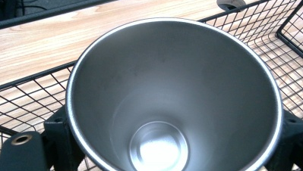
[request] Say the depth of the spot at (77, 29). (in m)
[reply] Roughly 0.25m.
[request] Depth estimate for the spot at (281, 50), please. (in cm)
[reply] Roughly 23cm.
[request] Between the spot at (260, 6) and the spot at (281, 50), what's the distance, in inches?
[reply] Roughly 4in.
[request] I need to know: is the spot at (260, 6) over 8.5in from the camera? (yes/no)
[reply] Yes.
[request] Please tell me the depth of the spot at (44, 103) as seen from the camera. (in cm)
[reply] Roughly 19cm.
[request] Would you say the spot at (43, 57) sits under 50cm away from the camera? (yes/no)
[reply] Yes.
